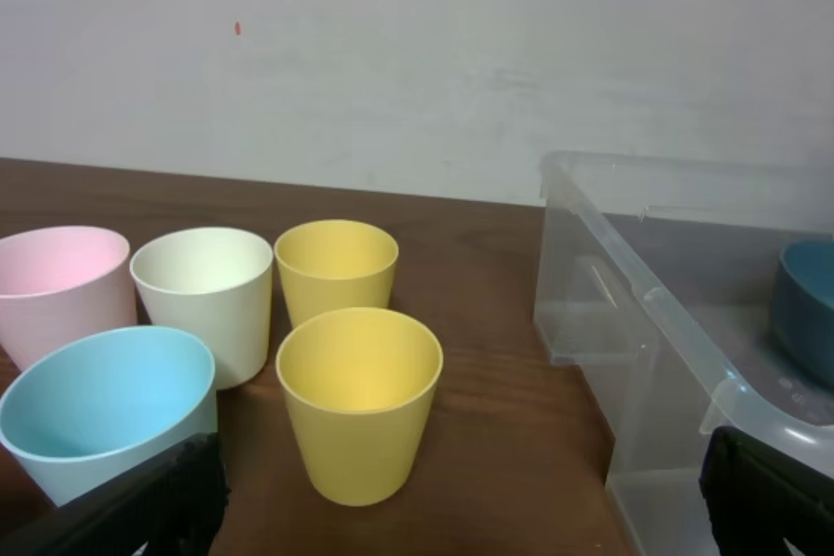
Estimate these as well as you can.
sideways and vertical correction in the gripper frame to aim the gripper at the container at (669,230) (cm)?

17.5 centimeters right, 7.2 centimeters down

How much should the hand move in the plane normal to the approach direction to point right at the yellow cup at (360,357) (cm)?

5.1 centimeters left, 8.6 centimeters down

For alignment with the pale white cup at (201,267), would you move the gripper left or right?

left

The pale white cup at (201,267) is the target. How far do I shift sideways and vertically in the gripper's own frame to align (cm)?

16.4 centimeters left, 6.4 centimeters down

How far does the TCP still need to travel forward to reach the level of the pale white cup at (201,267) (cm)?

about 22.4 centimeters

